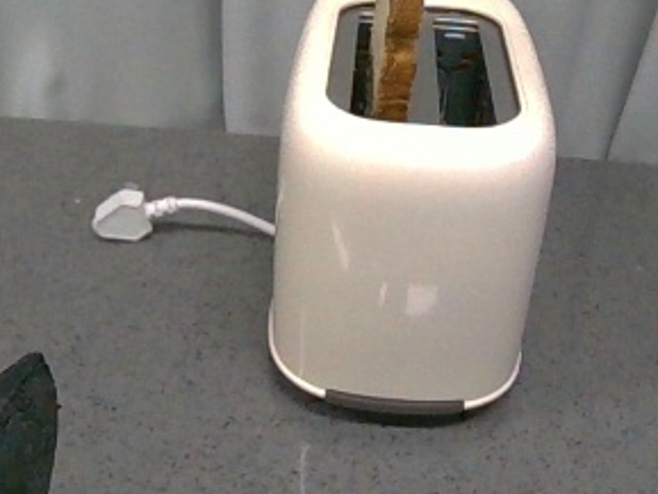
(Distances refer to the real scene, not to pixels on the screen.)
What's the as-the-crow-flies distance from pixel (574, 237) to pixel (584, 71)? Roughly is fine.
13 cm
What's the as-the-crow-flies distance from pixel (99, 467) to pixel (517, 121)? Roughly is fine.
26 cm
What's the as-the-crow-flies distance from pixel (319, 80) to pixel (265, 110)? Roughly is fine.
29 cm
